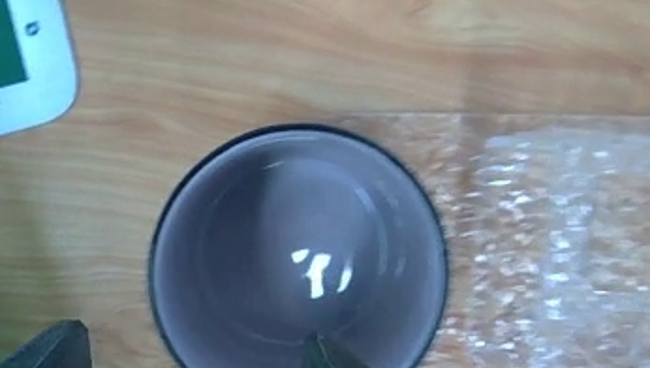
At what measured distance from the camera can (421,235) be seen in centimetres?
26.0

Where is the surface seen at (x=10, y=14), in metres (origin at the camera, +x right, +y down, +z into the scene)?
(-0.126, -0.068, 0.314)

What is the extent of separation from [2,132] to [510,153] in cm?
20.2

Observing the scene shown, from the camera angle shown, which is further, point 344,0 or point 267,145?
point 344,0

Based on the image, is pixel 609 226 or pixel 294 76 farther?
pixel 294 76

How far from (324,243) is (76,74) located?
0.392ft

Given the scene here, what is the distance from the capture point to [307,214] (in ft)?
0.997

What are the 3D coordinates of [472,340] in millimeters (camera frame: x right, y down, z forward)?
(58, 64, 331)

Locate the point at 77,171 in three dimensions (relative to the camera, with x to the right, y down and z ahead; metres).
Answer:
(-0.100, -0.005, 0.318)

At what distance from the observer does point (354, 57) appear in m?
0.326

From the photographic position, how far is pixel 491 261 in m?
0.330

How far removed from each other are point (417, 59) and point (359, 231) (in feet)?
0.245

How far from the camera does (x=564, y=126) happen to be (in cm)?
33.2

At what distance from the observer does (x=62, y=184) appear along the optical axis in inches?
12.52

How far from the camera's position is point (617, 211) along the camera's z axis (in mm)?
247

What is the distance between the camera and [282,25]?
324 mm

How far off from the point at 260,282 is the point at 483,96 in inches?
4.52

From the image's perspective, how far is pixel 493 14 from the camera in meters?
0.330

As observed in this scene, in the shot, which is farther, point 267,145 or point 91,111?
point 91,111

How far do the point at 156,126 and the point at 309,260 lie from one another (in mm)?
81
